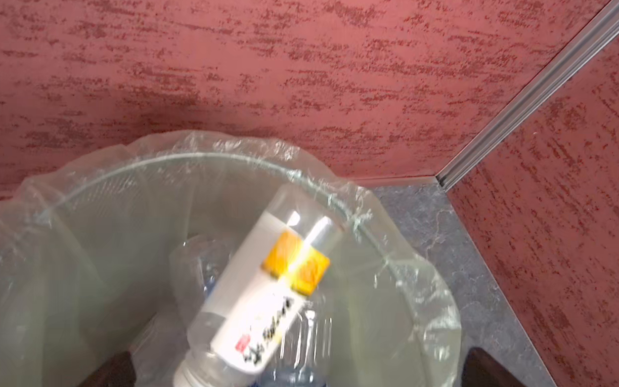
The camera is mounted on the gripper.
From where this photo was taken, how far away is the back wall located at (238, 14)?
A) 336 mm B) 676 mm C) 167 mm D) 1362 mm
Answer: A
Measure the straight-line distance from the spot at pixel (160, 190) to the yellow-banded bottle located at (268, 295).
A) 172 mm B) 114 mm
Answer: B
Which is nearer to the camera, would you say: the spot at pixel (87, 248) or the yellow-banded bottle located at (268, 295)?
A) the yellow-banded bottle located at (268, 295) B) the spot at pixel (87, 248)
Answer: A
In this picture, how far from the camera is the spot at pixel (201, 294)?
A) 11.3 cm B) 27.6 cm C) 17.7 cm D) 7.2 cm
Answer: B
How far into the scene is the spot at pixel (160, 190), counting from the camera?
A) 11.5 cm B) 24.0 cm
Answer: B
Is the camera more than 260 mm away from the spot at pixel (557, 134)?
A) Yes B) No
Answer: A
